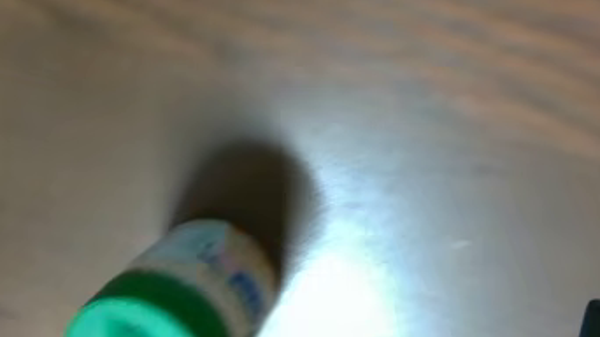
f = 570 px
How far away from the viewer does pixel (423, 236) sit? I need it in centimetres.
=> Depth: 26.0 centimetres.
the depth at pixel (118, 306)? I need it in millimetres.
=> Estimated at 213 millimetres.
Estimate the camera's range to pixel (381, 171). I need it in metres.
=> Maybe 0.257 metres.
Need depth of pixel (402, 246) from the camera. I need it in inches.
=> Close to 10.4 inches.
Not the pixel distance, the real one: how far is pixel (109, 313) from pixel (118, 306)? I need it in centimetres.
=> 0.5 centimetres or so.
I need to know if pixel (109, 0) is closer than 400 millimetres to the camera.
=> yes
